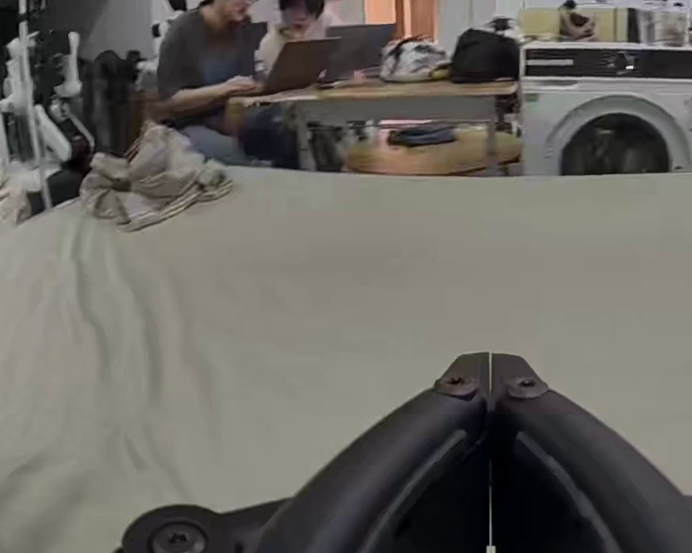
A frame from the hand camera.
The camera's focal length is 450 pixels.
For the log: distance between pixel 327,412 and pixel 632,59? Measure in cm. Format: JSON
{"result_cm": 117.6}
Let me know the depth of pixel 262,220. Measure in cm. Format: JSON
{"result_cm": 84.4}
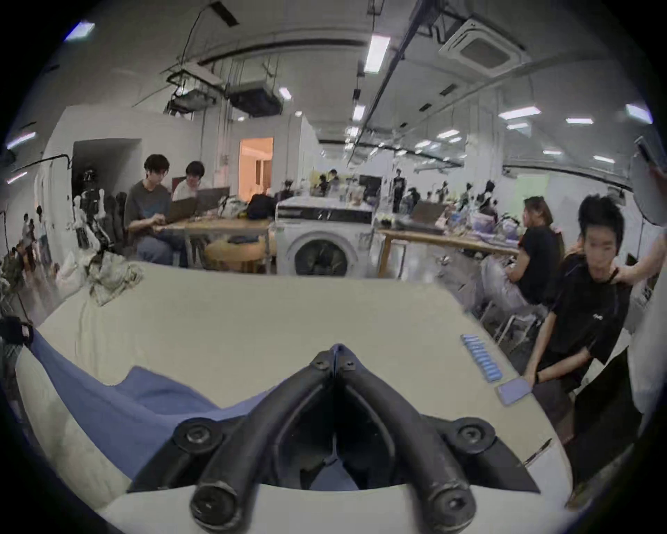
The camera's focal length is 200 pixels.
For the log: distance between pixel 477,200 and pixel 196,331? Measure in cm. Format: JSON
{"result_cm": 439.7}
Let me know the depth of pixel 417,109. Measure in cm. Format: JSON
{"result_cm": 559.0}
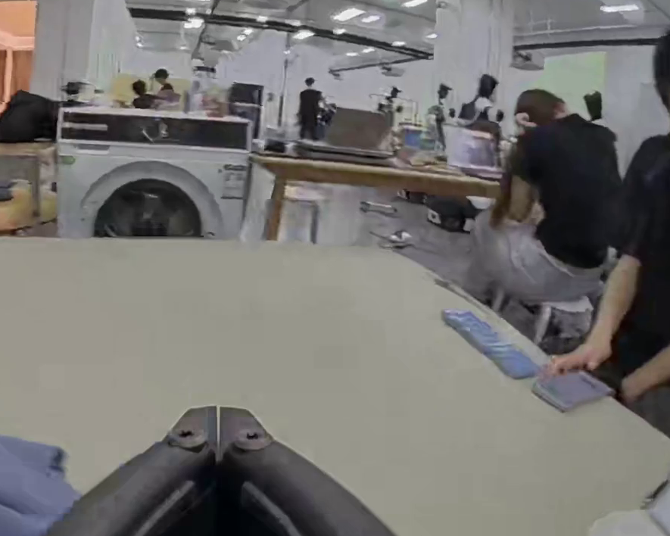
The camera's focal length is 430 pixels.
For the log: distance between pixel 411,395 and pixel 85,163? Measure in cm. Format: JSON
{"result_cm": 107.5}
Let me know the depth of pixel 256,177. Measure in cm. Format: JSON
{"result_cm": 136.0}
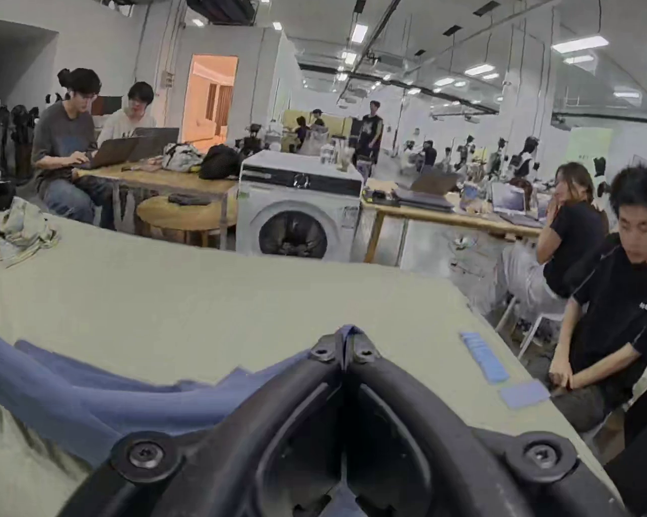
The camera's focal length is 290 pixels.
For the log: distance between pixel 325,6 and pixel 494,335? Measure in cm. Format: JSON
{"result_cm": 790.1}
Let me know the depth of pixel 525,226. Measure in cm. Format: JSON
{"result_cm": 138.7}
